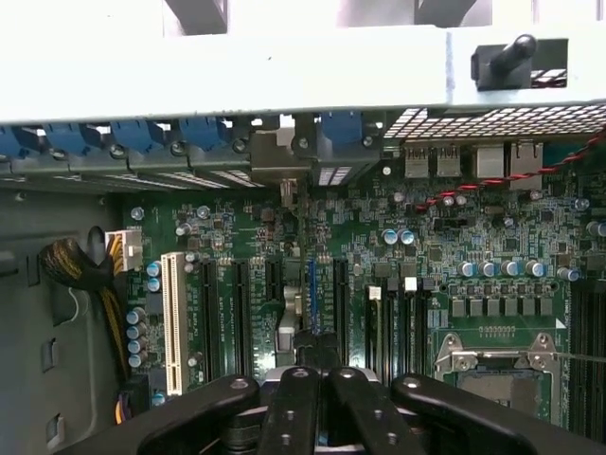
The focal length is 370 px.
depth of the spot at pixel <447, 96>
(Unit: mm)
About 77 mm

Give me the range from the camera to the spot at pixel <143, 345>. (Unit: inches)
About 9.2 in

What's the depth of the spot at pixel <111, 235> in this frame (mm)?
About 210 mm

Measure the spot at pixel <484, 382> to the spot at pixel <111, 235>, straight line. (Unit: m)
About 0.238 m

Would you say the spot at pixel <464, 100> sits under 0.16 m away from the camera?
Yes

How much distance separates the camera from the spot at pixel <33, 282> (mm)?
About 170 mm

